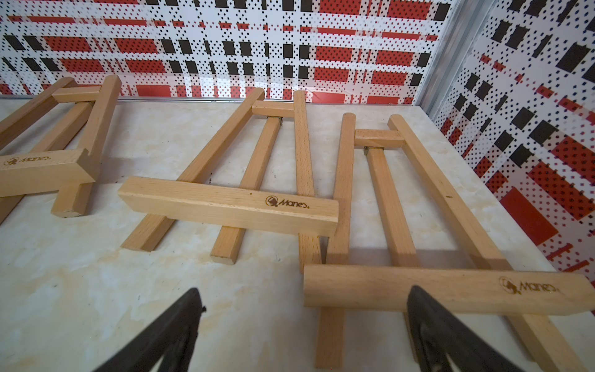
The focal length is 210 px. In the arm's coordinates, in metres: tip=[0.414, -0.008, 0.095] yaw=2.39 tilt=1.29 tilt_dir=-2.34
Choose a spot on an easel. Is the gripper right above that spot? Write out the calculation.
Easel: pixel (52, 168)
Going straight down, the gripper lands at: (294, 347)
Gap right in the image ≈ -0.232 m
Gap up in the image ≈ 0.115 m
Image right, in the arm's axes = (cos(yaw), sin(yaw)) = (cos(2.39), sin(2.39)) = (-0.731, 0.683)
Image up, in the arm's axes = (-sin(yaw), cos(yaw)) = (-0.683, -0.731)
Move = gap right × image right + gap up × image up = -0.232 × (-0.731, 0.683) + 0.115 × (-0.683, -0.731) = (0.091, -0.243) m
New position = tip + move = (0.414, -0.008) + (0.091, -0.243) = (0.505, -0.251) m
Length of the move = √(0.091² + (-0.243)²) = 0.259 m
Lined up (within 0.02 m)? 0.259 ≥ 0.02, so no
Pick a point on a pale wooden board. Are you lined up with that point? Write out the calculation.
Pale wooden board: pixel (499, 292)
Going straight down, the gripper lands at: (294, 347)
Gap right in the image ≈ 0.133 m
Gap up in the image ≈ 0.020 m
Image right, in the arm's axes = (cos(yaw), sin(yaw)) = (cos(2.39), sin(2.39)) = (-0.731, 0.683)
Image up, in the arm's axes = (-sin(yaw), cos(yaw)) = (-0.683, -0.731)
Move = gap right × image right + gap up × image up = 0.133 × (-0.731, 0.683) + 0.020 × (-0.683, -0.731) = (-0.111, 0.076) m
New position = tip + move = (0.414, -0.008) + (-0.111, 0.076) = (0.303, 0.068) m
Length of the move = √((-0.111)² + 0.076²) = 0.135 m
Lined up (within 0.02 m)? 0.135 ≥ 0.02, so no
